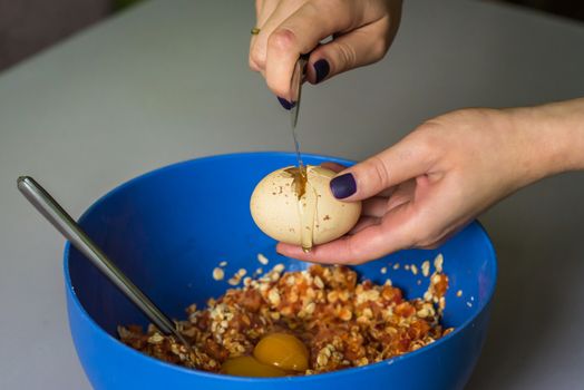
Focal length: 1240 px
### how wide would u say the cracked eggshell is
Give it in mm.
Approximately 44 millimetres

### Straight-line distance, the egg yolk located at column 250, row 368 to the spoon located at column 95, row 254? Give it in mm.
Approximately 108 millimetres

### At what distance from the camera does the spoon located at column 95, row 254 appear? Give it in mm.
Approximately 626 millimetres

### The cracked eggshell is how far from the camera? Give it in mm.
Approximately 663 millimetres

